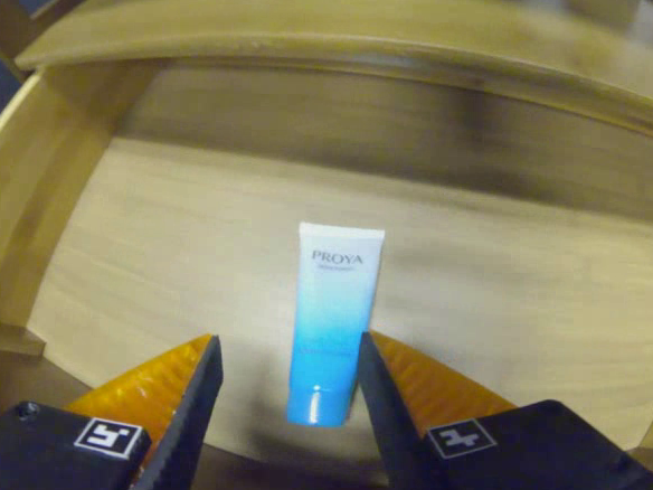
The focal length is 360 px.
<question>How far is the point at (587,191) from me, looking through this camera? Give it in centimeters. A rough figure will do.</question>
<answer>20 cm</answer>
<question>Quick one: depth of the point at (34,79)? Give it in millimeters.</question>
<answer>157 mm</answer>
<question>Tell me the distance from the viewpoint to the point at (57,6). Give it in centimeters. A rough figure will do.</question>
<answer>15 cm</answer>
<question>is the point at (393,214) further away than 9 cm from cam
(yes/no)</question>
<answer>yes</answer>
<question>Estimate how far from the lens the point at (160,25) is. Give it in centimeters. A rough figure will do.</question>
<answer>14 cm</answer>
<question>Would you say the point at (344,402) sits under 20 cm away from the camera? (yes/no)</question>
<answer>yes</answer>
